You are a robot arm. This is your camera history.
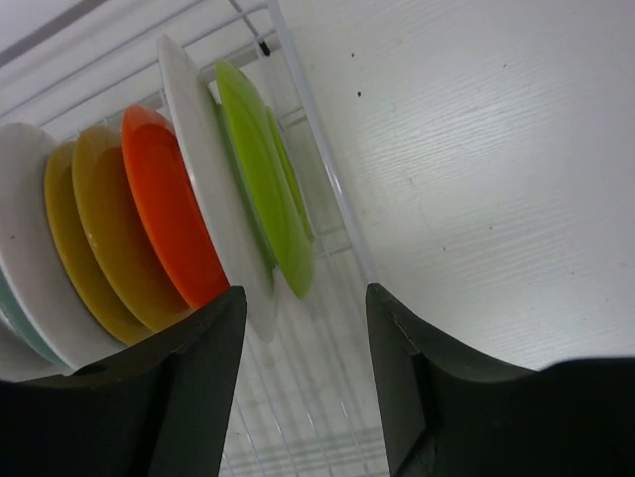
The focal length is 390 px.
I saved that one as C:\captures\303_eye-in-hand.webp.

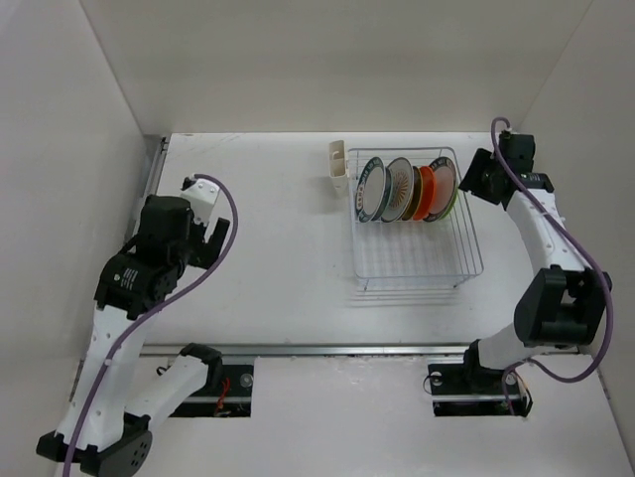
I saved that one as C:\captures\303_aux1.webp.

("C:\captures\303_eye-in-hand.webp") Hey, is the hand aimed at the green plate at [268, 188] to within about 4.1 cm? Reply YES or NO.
YES
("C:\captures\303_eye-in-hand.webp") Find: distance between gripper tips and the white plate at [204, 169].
about 6.2 cm
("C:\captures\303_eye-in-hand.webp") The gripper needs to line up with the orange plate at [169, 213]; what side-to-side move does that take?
left by 7.2 cm
